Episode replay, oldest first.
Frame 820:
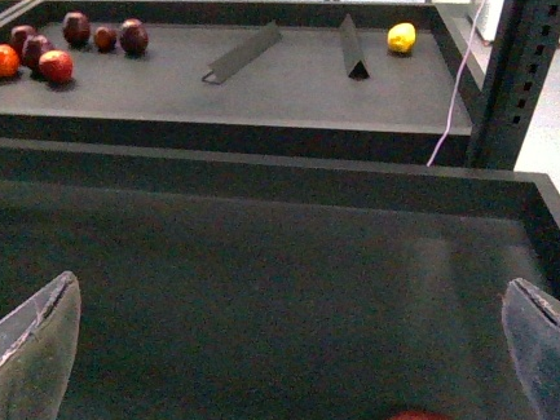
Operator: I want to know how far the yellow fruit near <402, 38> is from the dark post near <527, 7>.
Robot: Around 68.1 centimetres.
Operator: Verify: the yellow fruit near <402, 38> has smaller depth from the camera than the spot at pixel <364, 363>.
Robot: No
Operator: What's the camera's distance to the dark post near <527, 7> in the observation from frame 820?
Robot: Close to 64.0 centimetres.
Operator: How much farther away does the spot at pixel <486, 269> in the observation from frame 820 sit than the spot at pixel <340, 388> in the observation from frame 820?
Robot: By about 16.5 centimetres.
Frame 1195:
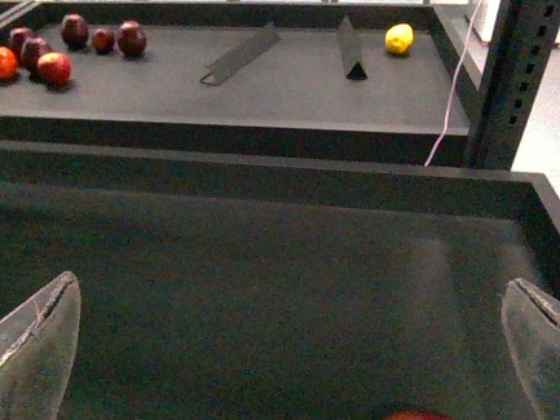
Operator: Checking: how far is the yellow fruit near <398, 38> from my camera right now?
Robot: 130.0 centimetres or so.
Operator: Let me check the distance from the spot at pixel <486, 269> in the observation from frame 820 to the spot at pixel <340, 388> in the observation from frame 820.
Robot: Around 29.1 centimetres.
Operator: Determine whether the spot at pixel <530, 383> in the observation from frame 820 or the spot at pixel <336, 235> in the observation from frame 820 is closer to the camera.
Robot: Should be the spot at pixel <530, 383> in the observation from frame 820.
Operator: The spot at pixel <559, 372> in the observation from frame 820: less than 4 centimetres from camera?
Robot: No
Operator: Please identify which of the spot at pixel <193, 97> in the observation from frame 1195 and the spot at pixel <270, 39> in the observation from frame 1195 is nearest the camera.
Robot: I'd say the spot at pixel <193, 97> in the observation from frame 1195.
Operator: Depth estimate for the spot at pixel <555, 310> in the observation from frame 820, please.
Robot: I'd estimate 9.1 centimetres.
